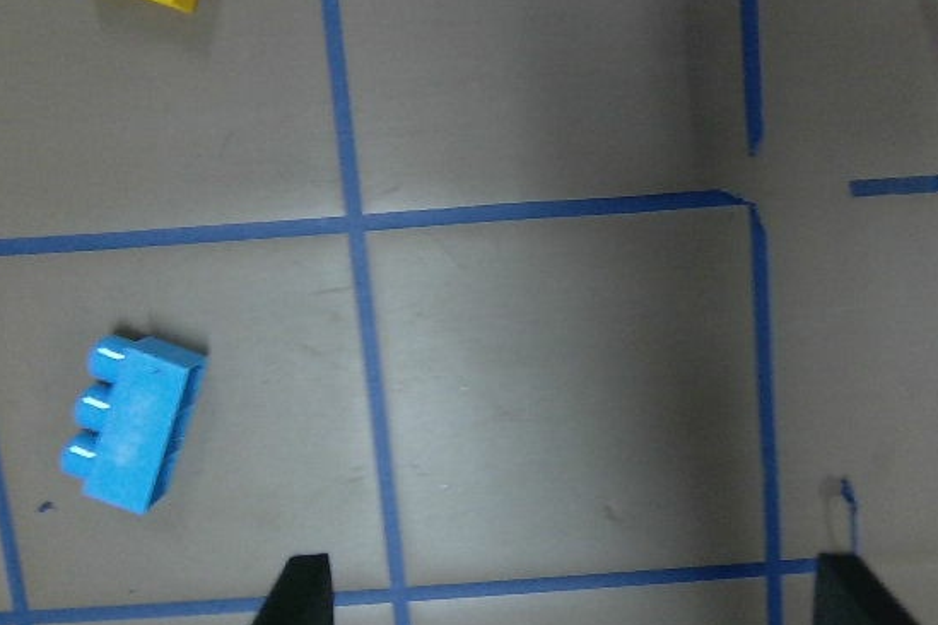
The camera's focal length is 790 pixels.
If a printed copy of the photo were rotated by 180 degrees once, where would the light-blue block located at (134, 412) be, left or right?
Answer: Right
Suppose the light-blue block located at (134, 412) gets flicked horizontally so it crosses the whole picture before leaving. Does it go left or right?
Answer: Right
